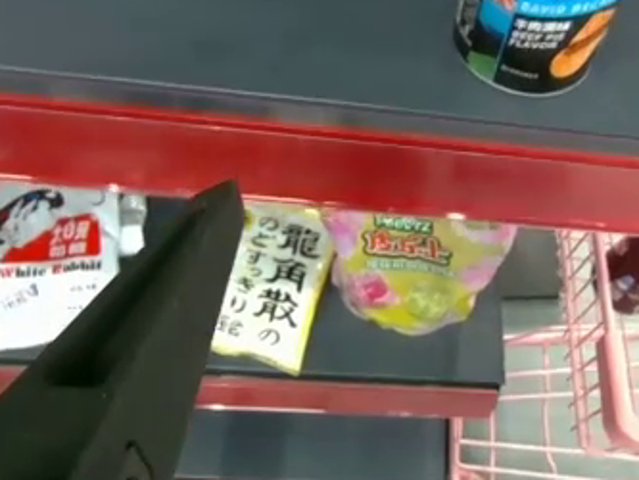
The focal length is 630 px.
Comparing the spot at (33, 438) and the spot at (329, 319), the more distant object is the spot at (329, 319).
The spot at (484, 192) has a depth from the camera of 269 mm.
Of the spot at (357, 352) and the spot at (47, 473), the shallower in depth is the spot at (47, 473).
